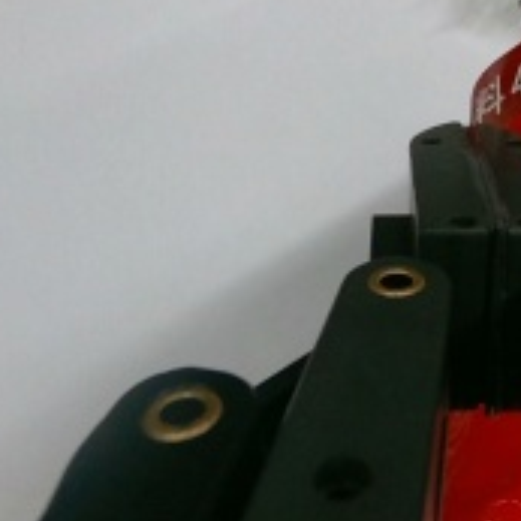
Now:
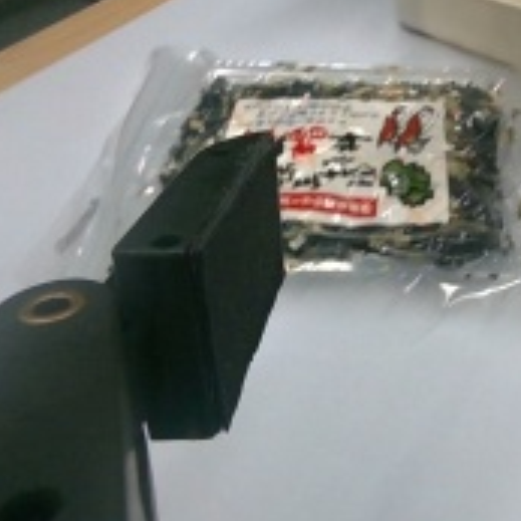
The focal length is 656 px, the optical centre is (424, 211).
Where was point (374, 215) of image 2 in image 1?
out of view
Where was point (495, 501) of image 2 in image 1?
out of view
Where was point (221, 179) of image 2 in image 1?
on the gripper
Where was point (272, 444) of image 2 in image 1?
out of view
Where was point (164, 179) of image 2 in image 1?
out of view
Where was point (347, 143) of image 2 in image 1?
out of view
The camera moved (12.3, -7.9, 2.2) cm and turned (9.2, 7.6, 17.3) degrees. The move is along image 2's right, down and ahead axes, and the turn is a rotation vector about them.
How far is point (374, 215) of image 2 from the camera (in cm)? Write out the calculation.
Match in image 1: out of view, so can't triangulate
Estimated depth ≈ 31.5 cm
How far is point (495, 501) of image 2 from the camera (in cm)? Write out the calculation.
Match in image 1: out of view, so can't triangulate
Estimated depth ≈ 24.2 cm
